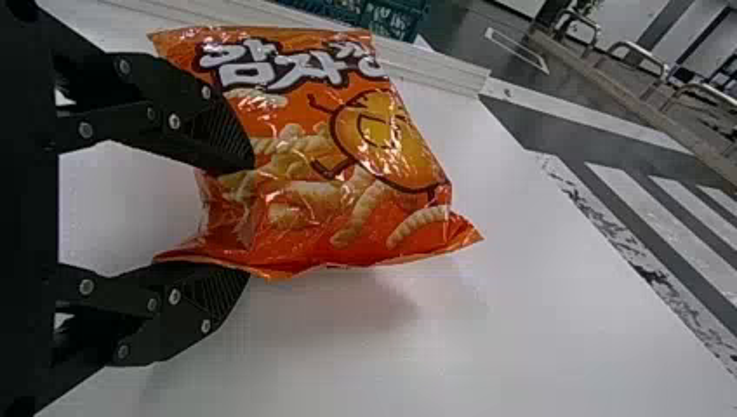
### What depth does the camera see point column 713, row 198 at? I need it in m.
3.74

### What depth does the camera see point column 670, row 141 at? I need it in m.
5.19

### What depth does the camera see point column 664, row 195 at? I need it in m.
3.22

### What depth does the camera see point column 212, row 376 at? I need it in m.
0.17

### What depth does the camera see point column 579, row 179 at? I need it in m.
2.69

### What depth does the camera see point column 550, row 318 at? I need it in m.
0.27

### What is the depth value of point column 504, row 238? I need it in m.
0.32

